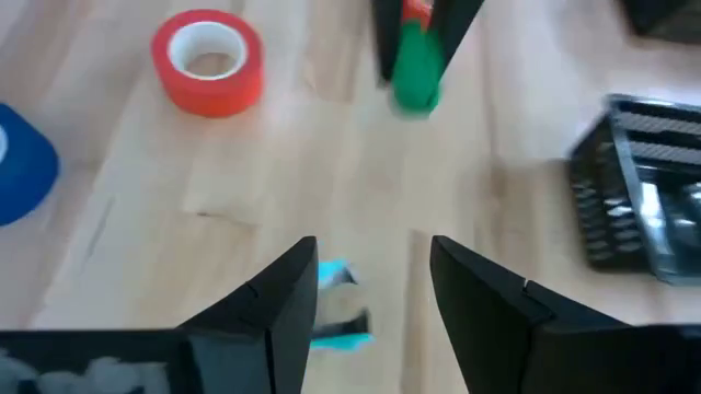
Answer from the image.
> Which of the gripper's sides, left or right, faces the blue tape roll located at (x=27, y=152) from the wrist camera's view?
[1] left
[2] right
1
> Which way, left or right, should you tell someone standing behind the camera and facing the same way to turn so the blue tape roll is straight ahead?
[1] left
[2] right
1
